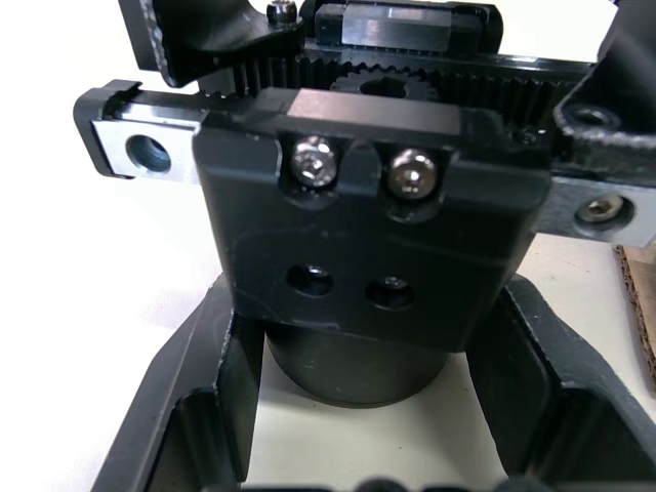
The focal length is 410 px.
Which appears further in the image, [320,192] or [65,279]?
[65,279]

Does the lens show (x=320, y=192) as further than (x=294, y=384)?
No

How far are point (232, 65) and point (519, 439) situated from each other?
0.076m

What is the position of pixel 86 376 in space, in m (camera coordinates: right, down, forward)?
(-0.057, 0.032, 0.095)

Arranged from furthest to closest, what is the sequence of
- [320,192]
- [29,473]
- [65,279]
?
[65,279], [29,473], [320,192]

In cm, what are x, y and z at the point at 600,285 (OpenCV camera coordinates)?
(8.0, 1.2, 11.7)

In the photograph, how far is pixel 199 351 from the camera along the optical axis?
2.50 inches

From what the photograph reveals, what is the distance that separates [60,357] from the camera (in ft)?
0.323

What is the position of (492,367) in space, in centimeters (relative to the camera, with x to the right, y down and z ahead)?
(3.0, 2.2, 7.2)

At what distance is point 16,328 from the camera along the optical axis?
0.342 ft

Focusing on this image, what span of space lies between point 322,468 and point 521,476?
38mm

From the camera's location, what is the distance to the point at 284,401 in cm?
9.2

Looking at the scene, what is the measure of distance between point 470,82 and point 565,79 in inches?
0.57

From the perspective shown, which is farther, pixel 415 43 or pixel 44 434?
pixel 44 434

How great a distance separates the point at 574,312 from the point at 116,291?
12.8 centimetres

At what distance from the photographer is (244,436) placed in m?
0.069

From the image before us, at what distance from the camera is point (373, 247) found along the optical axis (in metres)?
0.051

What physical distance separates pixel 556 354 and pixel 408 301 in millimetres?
25

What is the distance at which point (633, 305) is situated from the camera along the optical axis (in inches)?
4.21

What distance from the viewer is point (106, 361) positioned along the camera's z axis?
0.098 m

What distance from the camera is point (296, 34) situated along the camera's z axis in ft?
0.214

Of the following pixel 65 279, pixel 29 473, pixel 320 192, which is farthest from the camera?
pixel 65 279

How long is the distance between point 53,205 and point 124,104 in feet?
0.328
